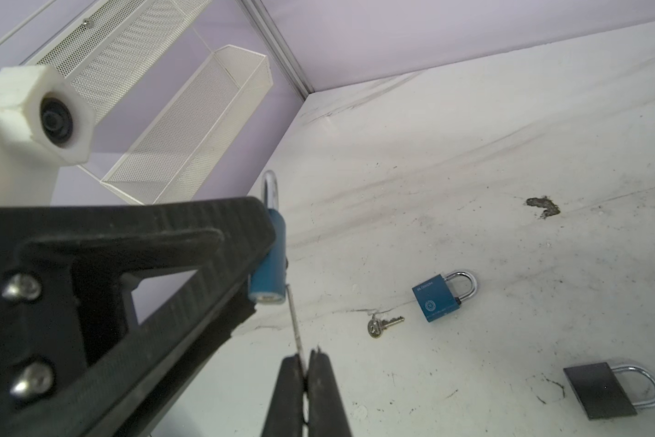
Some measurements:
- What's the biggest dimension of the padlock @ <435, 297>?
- I'd say 2.5 inches.
